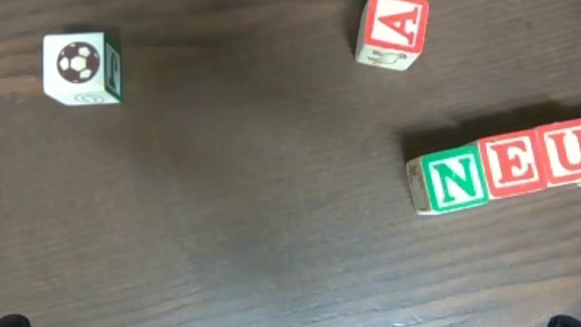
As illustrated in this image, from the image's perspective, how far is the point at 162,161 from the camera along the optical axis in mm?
279

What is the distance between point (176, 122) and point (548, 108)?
205 mm

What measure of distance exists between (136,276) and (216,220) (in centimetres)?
5.1

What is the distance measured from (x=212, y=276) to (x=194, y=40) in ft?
0.422

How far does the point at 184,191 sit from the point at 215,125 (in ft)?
0.128

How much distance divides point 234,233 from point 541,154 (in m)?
0.160

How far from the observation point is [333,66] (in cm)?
28.8

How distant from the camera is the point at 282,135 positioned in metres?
0.283

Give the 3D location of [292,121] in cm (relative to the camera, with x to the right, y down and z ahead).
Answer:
(0.1, -2.3, 28.4)

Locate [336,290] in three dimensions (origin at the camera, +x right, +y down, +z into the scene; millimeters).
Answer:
(24, 67, 275)

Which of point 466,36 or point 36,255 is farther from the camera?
point 466,36

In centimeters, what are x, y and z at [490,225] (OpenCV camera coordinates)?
(10.8, 3.3, 28.2)

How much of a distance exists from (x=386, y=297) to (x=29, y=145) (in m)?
0.208

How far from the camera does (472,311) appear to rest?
276 millimetres

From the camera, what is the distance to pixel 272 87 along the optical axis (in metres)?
0.286

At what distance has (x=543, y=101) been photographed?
0.953ft

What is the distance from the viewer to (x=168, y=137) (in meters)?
0.281

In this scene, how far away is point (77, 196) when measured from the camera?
276mm

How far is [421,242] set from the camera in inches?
10.99
